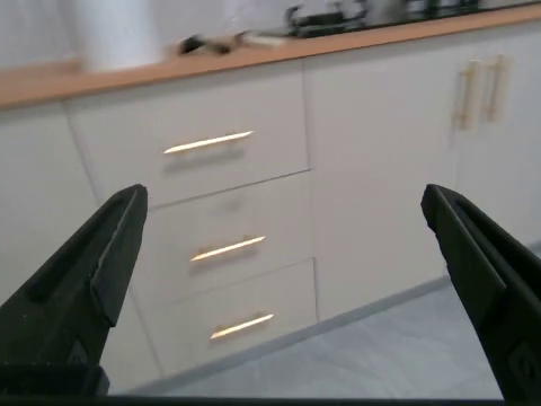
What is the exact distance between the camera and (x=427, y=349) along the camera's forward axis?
0.917m

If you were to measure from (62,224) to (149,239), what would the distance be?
0.468 ft

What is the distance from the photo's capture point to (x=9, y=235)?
0.564 meters

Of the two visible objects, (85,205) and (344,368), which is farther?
(344,368)

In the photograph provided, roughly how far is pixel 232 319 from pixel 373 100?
549mm

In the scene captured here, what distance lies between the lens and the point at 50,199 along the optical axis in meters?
0.562

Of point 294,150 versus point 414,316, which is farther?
point 414,316

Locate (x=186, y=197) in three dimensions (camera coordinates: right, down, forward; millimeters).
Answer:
(-148, -9, 647)

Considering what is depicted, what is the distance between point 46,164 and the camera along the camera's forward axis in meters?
0.537

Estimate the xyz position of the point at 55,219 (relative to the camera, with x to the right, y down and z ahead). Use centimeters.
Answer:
(-34.5, 2.6, 57.9)

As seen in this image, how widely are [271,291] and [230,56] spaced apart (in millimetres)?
505

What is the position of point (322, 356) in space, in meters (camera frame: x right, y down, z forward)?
(0.129, 0.379, 0.908)

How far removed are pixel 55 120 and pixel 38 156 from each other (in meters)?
0.061

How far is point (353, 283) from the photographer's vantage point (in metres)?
0.921

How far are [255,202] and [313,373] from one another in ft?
1.513

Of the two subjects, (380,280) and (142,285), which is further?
(380,280)

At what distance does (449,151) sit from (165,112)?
0.627m

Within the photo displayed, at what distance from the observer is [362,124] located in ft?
2.335

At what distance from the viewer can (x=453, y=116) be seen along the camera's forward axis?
31.17 inches

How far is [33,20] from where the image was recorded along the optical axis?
2.839ft

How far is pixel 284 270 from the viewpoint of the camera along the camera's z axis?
81.1 cm
